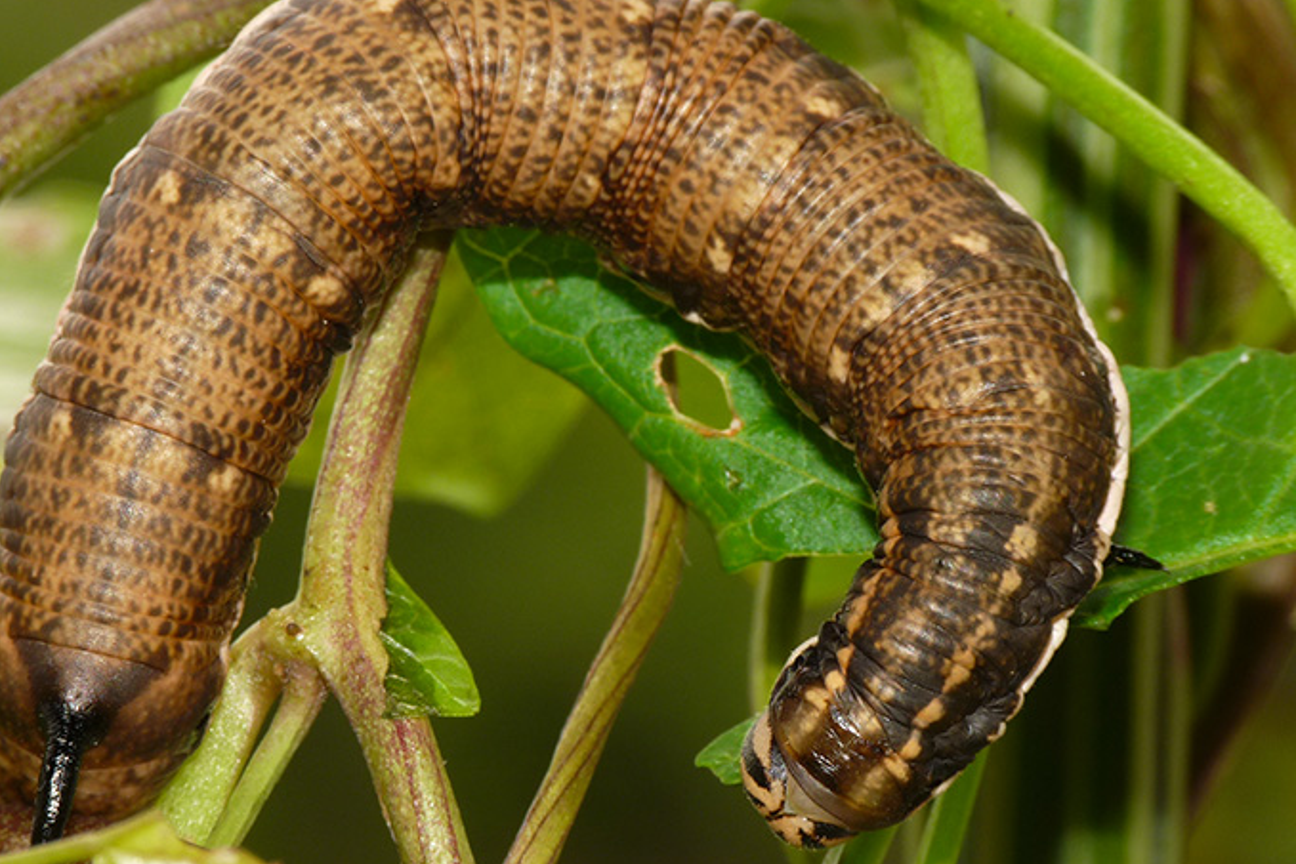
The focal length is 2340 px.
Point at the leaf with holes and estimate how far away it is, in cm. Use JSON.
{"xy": [625, 378], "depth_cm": 11.1}
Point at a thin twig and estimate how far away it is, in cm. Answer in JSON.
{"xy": [590, 721], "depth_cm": 10.3}
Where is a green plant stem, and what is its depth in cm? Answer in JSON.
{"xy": [357, 637], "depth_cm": 10.0}
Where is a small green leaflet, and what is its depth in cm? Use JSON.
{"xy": [422, 658], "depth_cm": 10.0}
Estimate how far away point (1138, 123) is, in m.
0.099
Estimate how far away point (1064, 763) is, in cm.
11.1
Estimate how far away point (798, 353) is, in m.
0.106
